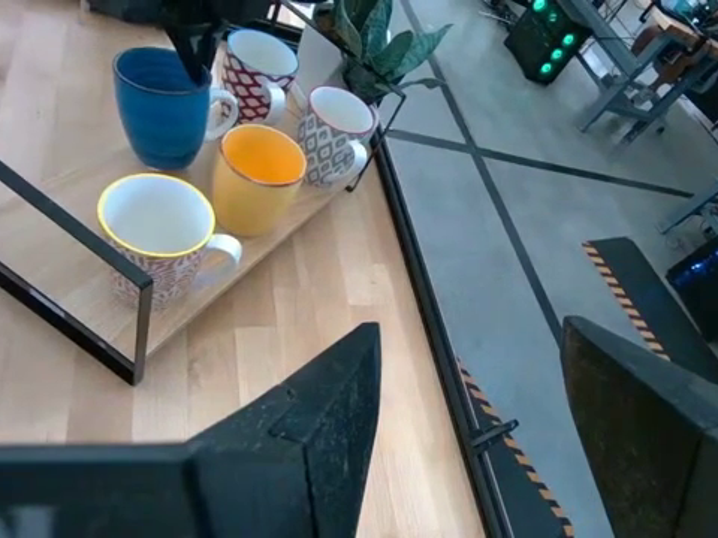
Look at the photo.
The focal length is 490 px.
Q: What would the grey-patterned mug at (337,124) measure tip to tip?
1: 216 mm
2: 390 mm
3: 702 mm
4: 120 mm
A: 4
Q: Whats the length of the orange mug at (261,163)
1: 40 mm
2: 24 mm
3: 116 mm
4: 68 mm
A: 3
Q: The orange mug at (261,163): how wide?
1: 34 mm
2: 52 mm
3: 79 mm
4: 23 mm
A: 3
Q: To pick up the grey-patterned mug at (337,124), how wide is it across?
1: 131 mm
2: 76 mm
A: 2
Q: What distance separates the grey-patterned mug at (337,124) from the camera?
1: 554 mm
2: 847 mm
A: 1
